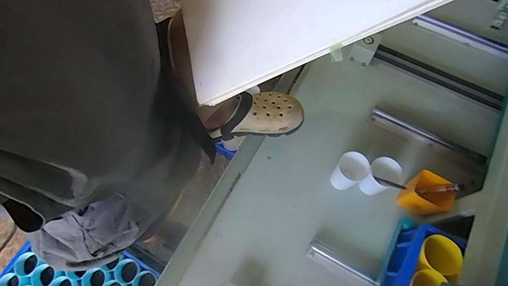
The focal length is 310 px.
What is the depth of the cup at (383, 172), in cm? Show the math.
Opposite edges: (358, 186), (400, 165)
Physical size ~ 10.2 cm
Apparent size = sqrt((400 - 358)**2 + (186 - 165)**2) = 47 px
Distance = focal length * physical size / apparent size = 310 * 10.2 / 47 = 67.3 cm
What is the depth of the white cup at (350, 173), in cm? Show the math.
Opposite edges: (330, 183), (366, 157)
Physical size ~ 9.7 cm
Apparent size = sqrt((366 - 330)**2 + (183 - 157)**2) = 44 px
Distance = focal length * physical size / apparent size = 310 * 9.7 / 44 = 68.3 cm
